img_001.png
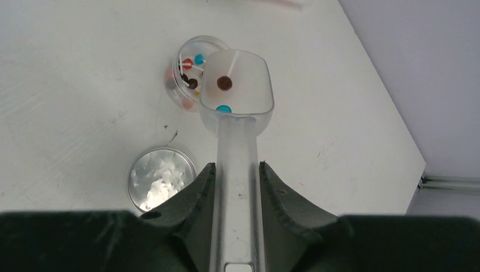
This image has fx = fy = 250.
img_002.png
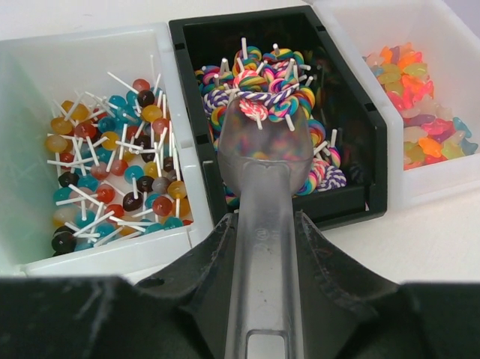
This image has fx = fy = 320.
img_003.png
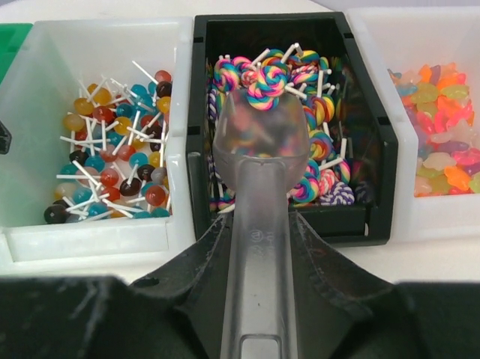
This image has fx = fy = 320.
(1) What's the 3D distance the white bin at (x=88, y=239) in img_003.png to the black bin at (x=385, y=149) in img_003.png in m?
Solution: 0.183 m
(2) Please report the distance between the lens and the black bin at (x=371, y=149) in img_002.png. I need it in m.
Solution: 0.205 m
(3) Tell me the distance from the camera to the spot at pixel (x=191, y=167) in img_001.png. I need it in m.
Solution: 0.324 m
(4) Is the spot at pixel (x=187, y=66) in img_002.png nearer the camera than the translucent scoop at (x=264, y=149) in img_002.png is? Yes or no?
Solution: no
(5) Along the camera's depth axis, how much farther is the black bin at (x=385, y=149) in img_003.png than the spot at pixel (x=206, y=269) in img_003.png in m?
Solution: 0.096 m
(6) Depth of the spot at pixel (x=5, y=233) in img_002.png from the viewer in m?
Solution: 0.194 m
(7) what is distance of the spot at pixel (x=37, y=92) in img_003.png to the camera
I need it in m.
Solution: 0.242 m
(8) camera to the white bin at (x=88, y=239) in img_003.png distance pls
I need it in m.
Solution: 0.197 m
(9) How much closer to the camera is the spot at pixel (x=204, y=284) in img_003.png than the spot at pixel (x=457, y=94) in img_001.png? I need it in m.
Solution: 0.420 m
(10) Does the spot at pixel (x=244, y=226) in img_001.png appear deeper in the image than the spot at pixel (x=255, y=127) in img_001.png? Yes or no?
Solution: no
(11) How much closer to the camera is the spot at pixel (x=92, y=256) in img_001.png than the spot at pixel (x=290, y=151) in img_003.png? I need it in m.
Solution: 0.132 m
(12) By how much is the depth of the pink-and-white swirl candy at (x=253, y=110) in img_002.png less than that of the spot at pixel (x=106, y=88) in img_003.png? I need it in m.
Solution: 0.108 m
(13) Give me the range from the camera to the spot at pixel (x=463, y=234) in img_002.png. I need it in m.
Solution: 0.241 m
